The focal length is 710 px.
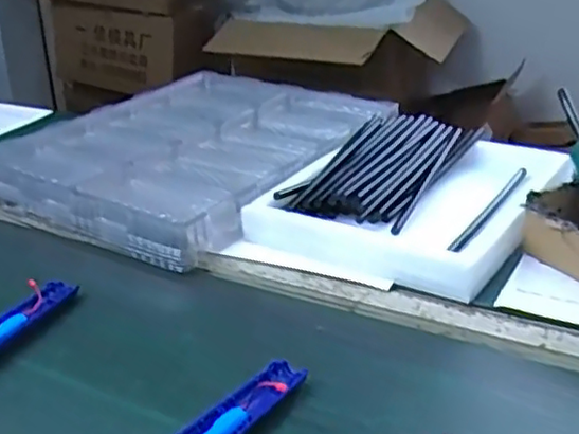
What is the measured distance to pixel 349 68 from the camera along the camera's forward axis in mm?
2071

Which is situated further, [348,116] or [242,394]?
[348,116]

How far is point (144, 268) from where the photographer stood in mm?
816

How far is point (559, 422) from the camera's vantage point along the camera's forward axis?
23.22 inches

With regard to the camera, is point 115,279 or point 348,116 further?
point 348,116

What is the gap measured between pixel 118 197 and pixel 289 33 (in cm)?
131.9

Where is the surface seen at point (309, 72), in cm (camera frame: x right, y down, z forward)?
(6.0, -43.3, 212.6)

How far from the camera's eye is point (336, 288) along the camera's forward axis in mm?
767

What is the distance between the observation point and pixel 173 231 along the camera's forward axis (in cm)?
81.9

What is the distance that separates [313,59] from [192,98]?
821 millimetres

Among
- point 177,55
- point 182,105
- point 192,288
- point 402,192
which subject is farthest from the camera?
point 177,55

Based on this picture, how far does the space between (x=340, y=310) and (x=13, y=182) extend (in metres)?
0.495

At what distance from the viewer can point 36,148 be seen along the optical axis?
1.100 metres

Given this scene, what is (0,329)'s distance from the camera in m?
0.693

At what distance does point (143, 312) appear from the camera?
2.481ft

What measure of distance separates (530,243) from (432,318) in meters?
0.155

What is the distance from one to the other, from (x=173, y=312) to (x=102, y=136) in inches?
18.99

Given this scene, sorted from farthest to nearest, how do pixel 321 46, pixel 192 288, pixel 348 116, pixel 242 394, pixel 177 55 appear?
pixel 177 55 → pixel 321 46 → pixel 348 116 → pixel 192 288 → pixel 242 394

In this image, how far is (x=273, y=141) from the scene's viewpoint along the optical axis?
1.084 meters

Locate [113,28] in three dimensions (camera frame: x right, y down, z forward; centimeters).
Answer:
(-66.5, -71.5, 264.7)

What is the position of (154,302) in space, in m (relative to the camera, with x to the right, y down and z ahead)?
(-0.149, 0.094, 0.773)

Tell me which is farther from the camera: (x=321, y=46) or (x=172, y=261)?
(x=321, y=46)

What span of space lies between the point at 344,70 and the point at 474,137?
1.095 metres
